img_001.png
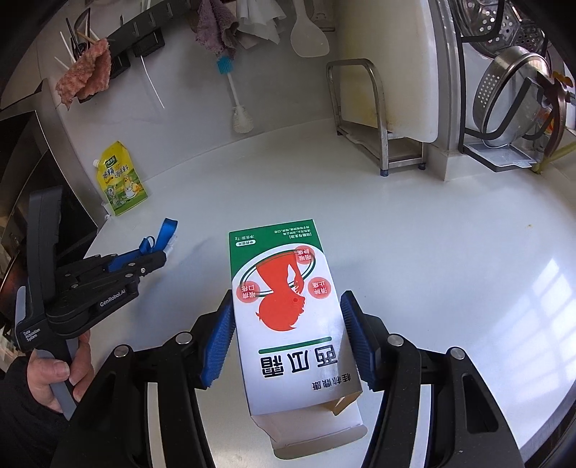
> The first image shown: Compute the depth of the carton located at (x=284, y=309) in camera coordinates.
102 mm
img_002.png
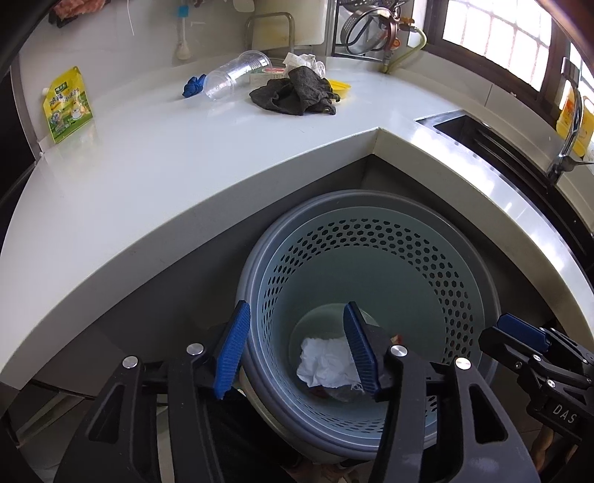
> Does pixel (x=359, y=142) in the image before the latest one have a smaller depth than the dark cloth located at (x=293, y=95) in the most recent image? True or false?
false
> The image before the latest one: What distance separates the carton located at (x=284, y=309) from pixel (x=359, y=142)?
338 mm
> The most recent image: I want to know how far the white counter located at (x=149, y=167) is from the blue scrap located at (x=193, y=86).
238 mm
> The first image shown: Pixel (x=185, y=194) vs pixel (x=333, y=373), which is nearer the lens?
pixel (x=333, y=373)
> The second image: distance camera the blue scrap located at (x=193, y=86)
277 mm
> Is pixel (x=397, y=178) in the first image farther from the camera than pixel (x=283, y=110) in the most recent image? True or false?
true
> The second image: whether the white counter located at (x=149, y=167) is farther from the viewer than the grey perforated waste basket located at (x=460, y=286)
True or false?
false
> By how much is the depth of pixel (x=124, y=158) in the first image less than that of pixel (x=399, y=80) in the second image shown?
119 mm
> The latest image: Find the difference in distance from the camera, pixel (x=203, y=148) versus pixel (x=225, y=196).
28 mm
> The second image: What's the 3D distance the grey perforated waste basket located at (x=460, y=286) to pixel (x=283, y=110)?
294 mm
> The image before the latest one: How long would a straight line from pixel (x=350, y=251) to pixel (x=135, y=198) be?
530 mm
